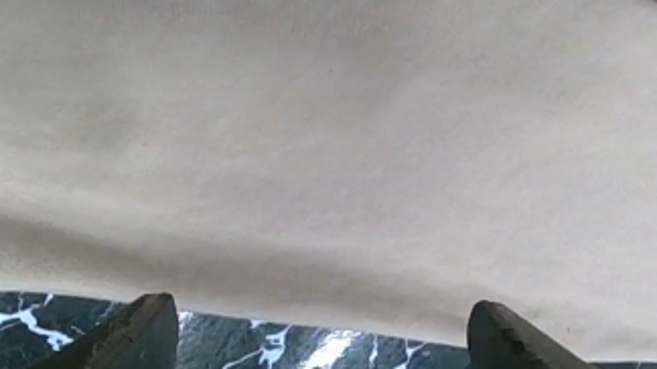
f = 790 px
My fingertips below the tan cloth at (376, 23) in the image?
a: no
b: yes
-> b
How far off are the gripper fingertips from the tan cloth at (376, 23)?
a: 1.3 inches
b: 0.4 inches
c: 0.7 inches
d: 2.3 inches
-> d
